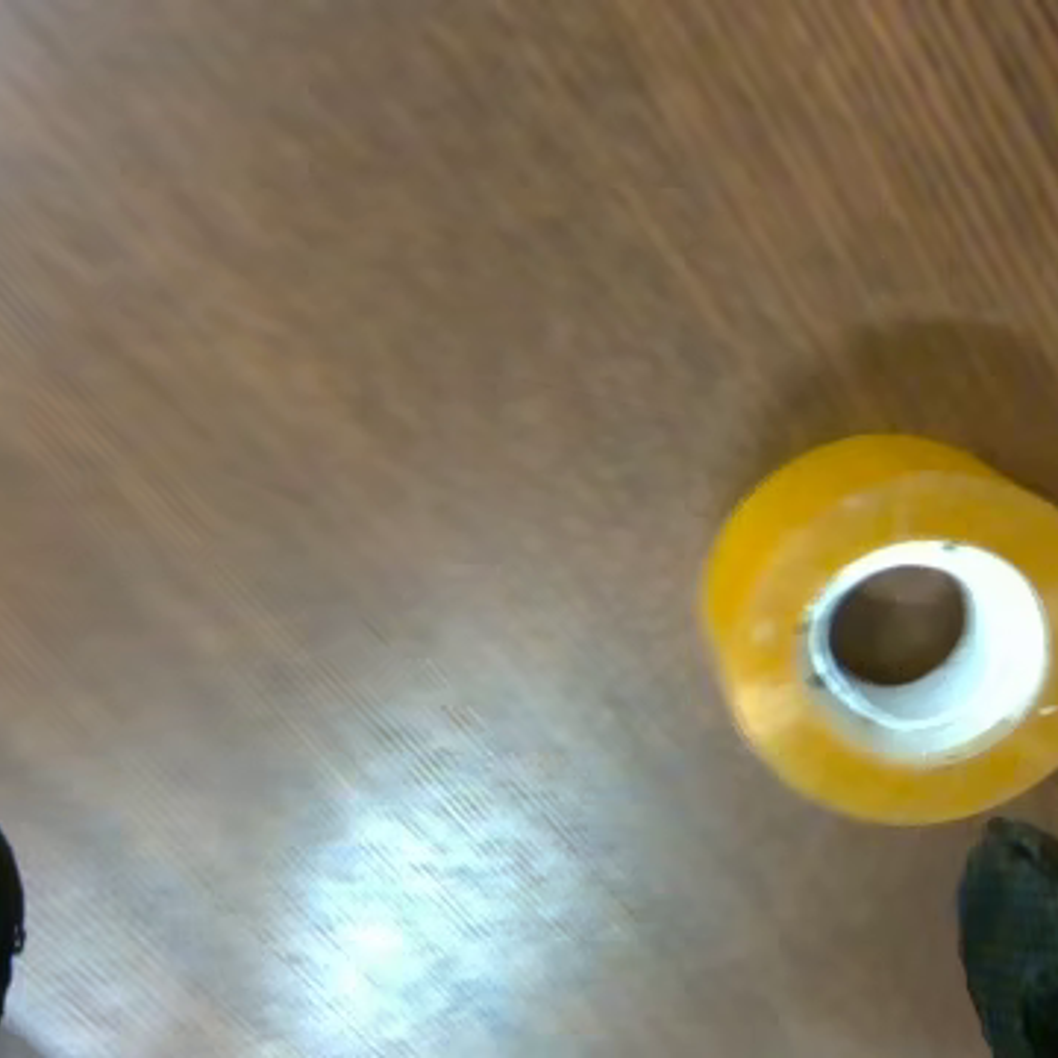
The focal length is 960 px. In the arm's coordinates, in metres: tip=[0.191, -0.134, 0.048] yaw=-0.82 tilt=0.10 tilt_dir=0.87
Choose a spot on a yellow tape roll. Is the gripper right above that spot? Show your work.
Yellow tape roll: at (909, 624)
Spot straight below the gripper: (499, 603)
Error right in the image: about 0.067 m
Error up in the image: about -0.002 m
Image right, in the arm's axes = (cos(yaw), sin(yaw)) = (cos(-0.82), sin(-0.82)) = (0.682, -0.731)
Image up, in the arm's axes = (-sin(yaw), cos(yaw)) = (0.731, 0.682)
Move = error right * image right + error up * image up = 0.067 * (0.682, -0.731) + (-0.002) * (0.731, 0.682) = (0.044, -0.050) m
Target = tip + move = (0.191, -0.134) + (0.044, -0.050) = (0.235, -0.184) m
Distance to move = sqrt(0.044^2 + (-0.050)^2) = 0.067 m
Lined up (within 0.02 m)? 0.067 >= 0.02, so no
